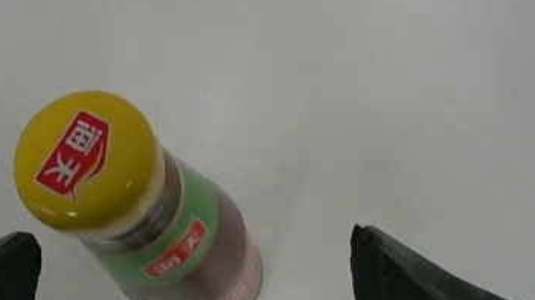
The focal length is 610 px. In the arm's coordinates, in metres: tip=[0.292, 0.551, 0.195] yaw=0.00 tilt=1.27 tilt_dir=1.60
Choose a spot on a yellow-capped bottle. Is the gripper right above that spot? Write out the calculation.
Yellow-capped bottle: pixel (98, 178)
Going straight down, the gripper lands at: (218, 285)
Gap right in the image ≈ -0.016 m
Gap up in the image ≈ 0.006 m
Image right, in the arm's axes = (cos(yaw), sin(yaw)) = (cos(0.00), sin(0.00)) = (1.000, 0.000)
Image up, in the arm's axes = (-sin(yaw), cos(yaw)) = (0.000, 1.000)
Move = gap right · image right + gap up · image up = -0.016 · (1.000, 0.000) + 0.006 · (0.000, 1.000) = (-0.016, 0.006) m
New position = tip + move = (0.292, 0.551) + (-0.016, 0.006) = (0.276, 0.557) m
Length of the move = √((-0.016)² + 0.006²) = 0.017 m
Lined up (within 0.02 m)? 0.017 < 0.02, so yes
